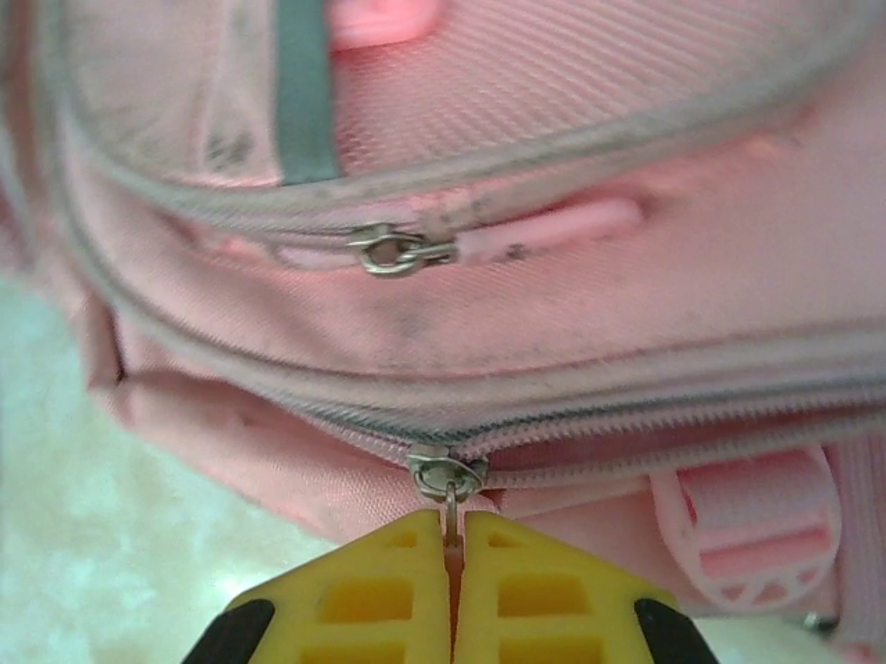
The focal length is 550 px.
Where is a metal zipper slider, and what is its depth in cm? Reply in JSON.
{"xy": [392, 252], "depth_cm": 11.3}
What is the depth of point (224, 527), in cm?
19.8
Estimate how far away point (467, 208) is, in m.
0.11
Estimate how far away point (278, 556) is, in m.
0.19
